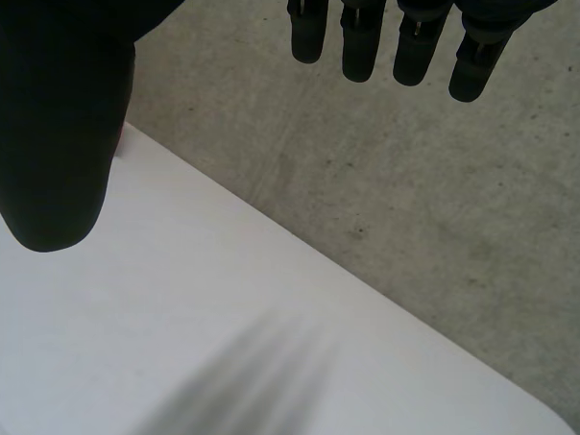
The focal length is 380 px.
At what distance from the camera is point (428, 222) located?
0.64 meters

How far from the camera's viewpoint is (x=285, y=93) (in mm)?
696

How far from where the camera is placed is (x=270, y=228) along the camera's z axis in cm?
69.7

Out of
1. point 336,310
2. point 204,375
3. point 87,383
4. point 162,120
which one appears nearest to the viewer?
point 87,383

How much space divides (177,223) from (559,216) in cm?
57.0

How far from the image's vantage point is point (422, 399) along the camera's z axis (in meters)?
0.45

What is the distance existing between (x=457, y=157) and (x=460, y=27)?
7.82 inches

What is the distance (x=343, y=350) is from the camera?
0.46 m

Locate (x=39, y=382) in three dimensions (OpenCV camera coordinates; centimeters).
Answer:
(-16.8, 11.1, 25.3)

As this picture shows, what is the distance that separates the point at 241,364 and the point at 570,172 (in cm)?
54.1

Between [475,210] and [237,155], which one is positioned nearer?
[475,210]

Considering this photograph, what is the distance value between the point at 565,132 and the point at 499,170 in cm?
9.9

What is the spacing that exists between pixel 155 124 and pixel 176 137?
0.06m

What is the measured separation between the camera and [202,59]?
29.49 inches

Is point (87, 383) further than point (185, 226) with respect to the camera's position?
No

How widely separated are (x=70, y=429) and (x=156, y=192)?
1.324ft

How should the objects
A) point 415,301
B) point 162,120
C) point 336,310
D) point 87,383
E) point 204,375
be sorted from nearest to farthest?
point 87,383 < point 204,375 < point 336,310 < point 415,301 < point 162,120

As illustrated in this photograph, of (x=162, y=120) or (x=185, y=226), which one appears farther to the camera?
(x=162, y=120)

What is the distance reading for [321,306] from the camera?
20.79 inches

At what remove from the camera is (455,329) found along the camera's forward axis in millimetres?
650

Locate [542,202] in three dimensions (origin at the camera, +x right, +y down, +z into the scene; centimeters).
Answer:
(38.5, -2.4, 57.3)

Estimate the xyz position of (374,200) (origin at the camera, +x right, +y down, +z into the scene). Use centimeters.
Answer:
(14.7, -3.1, 66.6)

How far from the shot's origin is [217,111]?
29.64 inches
